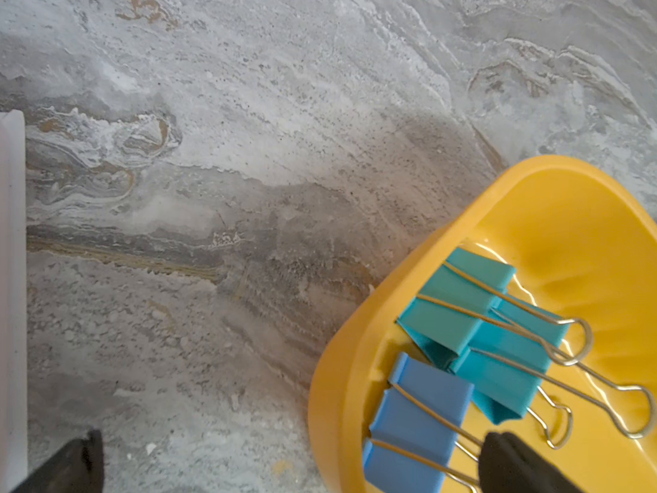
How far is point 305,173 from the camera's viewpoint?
188mm

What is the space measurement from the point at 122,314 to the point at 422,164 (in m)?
0.157

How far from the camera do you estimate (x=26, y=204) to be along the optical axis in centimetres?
14.4

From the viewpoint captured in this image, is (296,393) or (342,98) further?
(342,98)

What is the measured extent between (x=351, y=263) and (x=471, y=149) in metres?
0.098

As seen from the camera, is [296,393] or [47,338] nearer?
[47,338]

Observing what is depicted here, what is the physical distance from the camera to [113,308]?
0.490 ft

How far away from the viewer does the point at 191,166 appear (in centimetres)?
16.9

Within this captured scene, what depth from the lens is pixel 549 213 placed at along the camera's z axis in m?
0.175

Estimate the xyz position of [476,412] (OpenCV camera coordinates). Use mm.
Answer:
(66, 70, 196)

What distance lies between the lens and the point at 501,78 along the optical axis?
0.248 metres

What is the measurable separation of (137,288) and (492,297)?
147mm

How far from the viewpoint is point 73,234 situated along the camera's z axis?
0.486 ft

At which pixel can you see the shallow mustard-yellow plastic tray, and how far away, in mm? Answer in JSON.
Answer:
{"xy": [628, 227], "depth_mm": 164}

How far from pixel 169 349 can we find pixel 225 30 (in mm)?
140

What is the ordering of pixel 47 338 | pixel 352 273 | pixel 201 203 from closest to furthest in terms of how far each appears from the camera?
pixel 47 338, pixel 201 203, pixel 352 273

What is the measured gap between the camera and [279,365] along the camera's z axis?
16.9 cm

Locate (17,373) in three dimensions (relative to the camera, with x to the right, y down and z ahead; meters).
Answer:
(-0.108, 0.041, 0.134)
